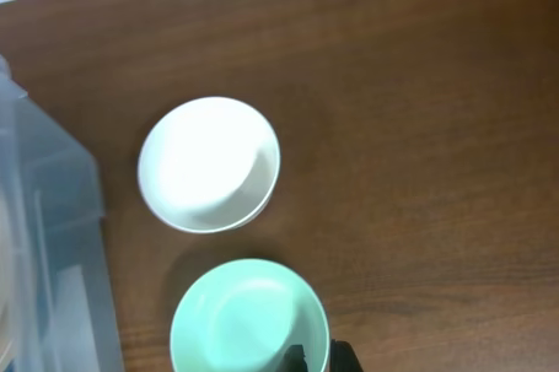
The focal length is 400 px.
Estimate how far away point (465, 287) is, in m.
0.34
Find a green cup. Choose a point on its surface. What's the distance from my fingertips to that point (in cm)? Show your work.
Where the fingertips would meet: pixel (307, 366), depth ≈ 9.5 cm
Green cup: pixel (251, 312), depth ≈ 34.5 cm
Forward = object depth - fingertip depth = 34.5 - 9.5 = 25.0 cm
Right of the fingertips ≈ -4.9 cm
Down from the fingertips ≈ 4.6 cm
Total distance = sqrt(forward^2 + right^2 + down^2) = sqrt(25.0^2 + (-4.9)^2 + 4.6^2) = 25.9 cm
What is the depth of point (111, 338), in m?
0.35
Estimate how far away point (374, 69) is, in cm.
39.7
